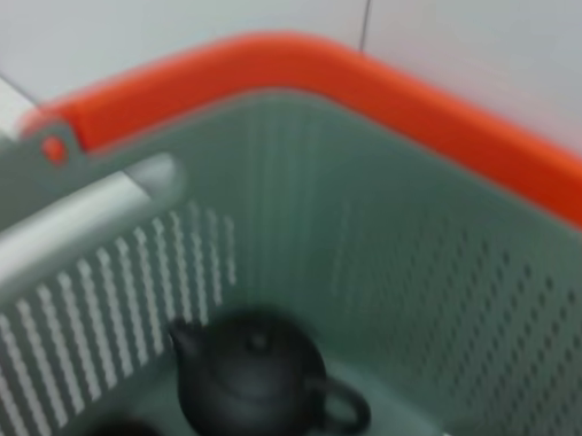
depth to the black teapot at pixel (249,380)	0.35 m
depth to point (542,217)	0.28 m
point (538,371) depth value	0.32 m
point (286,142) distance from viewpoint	0.34 m
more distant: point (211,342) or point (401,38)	point (211,342)
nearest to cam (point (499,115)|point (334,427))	point (499,115)
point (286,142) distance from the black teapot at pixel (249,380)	0.12 m
